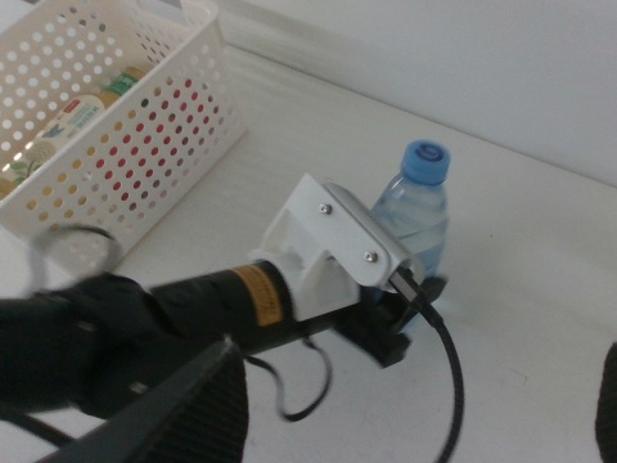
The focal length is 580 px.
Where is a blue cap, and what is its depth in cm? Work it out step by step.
Pixel: (426, 161)
Edges: (404, 157), (448, 168)
Apparent size = sqrt((448 - 404)^2 + (168 - 157)^2) = 45 px
Actual size ≈ 2.8 cm
Depth = focal length * actual size / apparent size = 580 * 2.8 / 45 = 36.1 cm
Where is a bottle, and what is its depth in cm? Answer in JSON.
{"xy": [86, 107], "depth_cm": 61.7}
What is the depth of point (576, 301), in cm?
50.2
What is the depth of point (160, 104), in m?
0.51
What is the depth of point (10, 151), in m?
0.60
